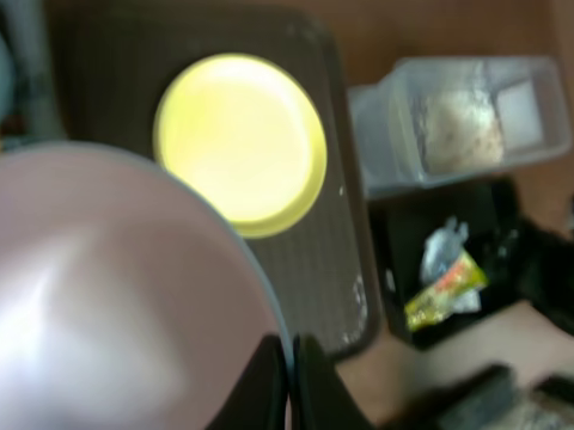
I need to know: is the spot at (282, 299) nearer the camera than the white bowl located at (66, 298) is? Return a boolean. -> false
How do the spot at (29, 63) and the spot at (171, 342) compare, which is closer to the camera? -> the spot at (171, 342)
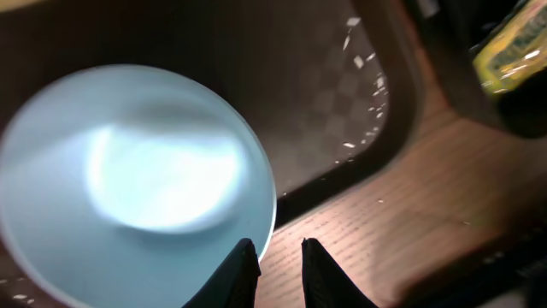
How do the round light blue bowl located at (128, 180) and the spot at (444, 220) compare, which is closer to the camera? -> the round light blue bowl located at (128, 180)
